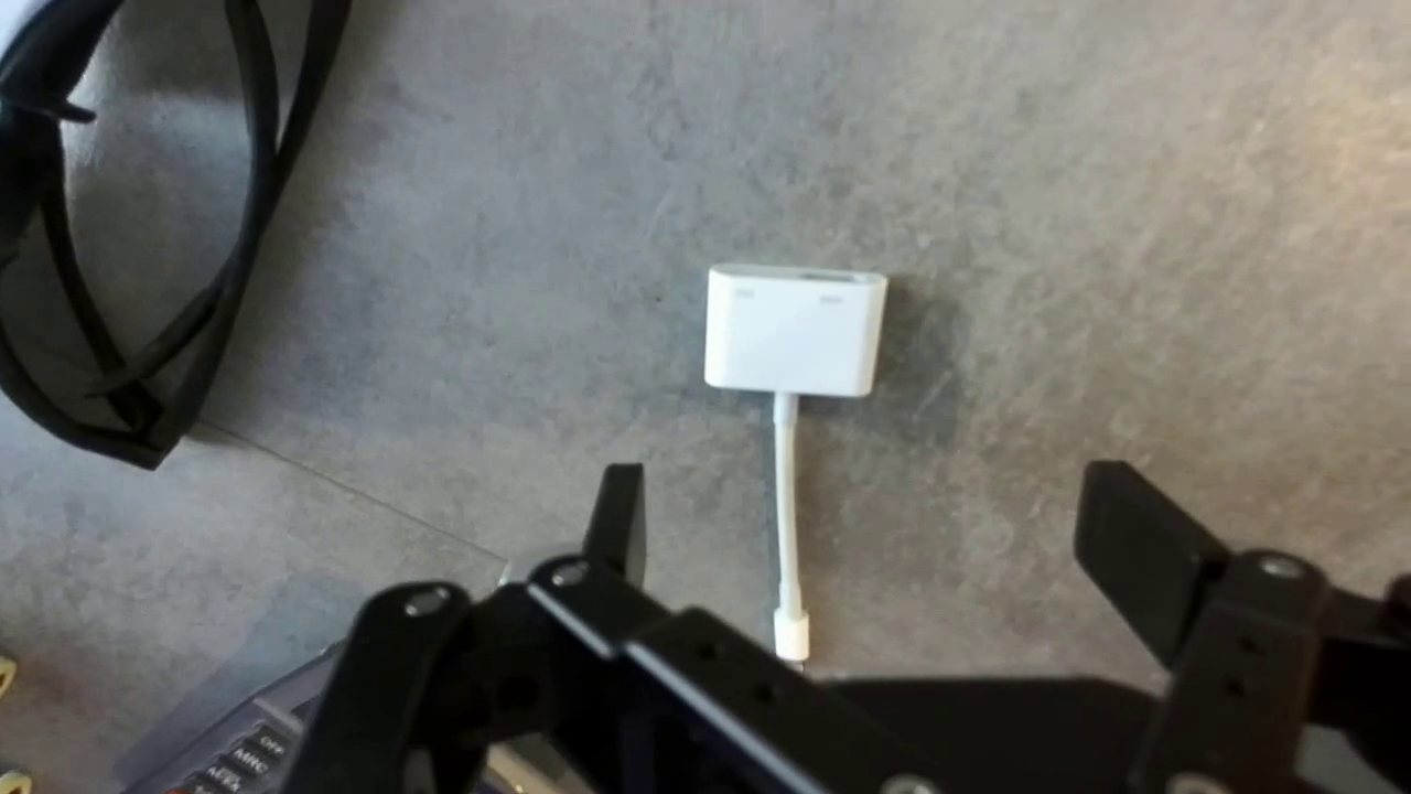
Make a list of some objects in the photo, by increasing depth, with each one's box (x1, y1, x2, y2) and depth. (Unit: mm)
black sunglasses: [0, 0, 352, 469], 135 mm
white adapter dongle: [704, 264, 887, 662], 168 mm

